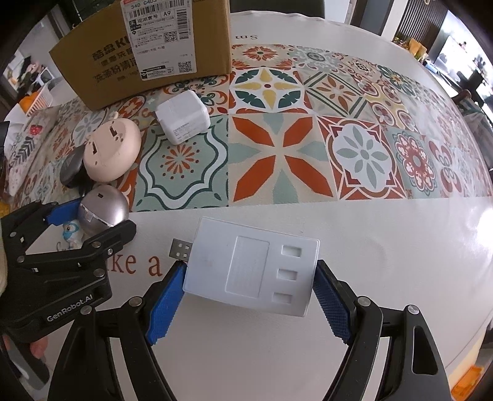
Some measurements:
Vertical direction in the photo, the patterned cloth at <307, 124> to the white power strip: down.
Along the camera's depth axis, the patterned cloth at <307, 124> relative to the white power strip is farther.
